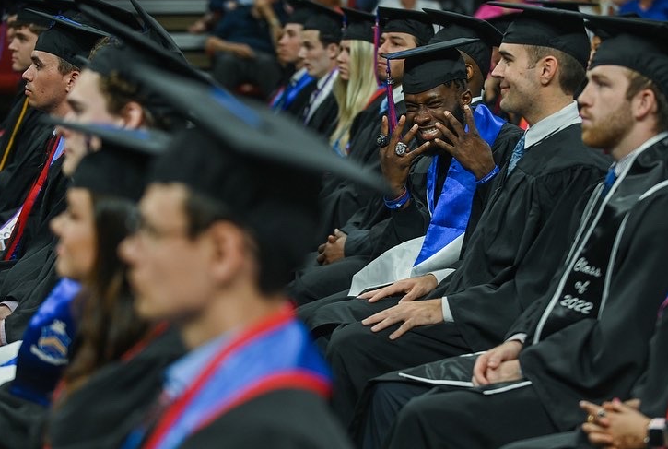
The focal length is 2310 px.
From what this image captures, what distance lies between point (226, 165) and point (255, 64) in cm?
1676

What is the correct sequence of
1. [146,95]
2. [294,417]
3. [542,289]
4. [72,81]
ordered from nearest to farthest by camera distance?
[294,417] → [146,95] → [542,289] → [72,81]

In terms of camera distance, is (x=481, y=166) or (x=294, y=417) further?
(x=481, y=166)

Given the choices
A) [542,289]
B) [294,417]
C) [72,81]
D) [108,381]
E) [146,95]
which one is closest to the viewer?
[294,417]

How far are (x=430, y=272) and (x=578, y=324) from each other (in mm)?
2253

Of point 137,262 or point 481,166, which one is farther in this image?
point 481,166

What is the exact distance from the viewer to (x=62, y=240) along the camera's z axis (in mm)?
5167

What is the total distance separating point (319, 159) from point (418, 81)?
5728 millimetres

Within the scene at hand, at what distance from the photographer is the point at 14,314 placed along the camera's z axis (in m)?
8.08

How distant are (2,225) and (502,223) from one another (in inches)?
160

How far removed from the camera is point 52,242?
904 centimetres

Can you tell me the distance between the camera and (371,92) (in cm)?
1387

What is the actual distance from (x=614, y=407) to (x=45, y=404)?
1.52 metres

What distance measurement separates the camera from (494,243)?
8224 millimetres

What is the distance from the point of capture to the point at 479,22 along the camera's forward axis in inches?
403

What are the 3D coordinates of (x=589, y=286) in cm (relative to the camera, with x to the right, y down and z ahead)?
(75, 18, 682)

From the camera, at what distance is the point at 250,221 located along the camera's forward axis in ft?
12.4

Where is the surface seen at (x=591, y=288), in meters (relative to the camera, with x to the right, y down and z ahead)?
(0.76, 0.19, 6.81)

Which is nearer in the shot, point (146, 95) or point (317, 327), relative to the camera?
point (146, 95)

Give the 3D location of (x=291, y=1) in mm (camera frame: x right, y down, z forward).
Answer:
(-305, -1604, 16613)

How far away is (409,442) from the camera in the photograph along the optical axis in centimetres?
683

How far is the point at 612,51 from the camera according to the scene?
279 inches

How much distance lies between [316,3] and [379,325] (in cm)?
785
